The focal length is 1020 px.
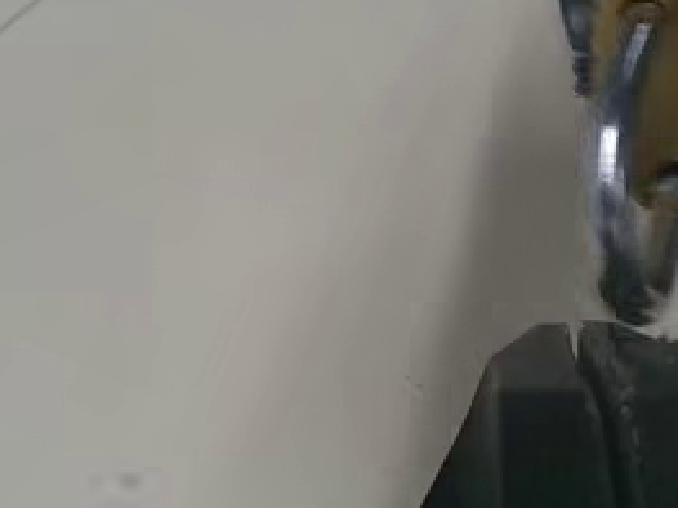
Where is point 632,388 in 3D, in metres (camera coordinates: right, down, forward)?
(0.022, 0.010, 0.074)

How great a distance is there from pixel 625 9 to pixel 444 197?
0.198 metres

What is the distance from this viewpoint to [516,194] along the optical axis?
28.7 centimetres

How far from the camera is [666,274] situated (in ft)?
0.289

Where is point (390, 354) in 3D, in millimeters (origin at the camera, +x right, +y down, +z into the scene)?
(13, 24, 246)

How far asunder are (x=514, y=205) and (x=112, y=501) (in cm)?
13.2

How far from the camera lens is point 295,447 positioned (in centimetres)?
22.8

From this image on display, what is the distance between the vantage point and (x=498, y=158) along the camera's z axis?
0.300 m

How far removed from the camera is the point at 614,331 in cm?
8.1

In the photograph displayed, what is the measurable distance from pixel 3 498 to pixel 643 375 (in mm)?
183

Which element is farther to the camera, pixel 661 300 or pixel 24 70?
pixel 24 70

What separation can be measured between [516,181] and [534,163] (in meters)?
0.010

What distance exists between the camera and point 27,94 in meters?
0.353

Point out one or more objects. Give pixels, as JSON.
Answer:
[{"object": "shackle", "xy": [622, 174]}]

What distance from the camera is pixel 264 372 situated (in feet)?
0.808

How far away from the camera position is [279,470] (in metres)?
0.224
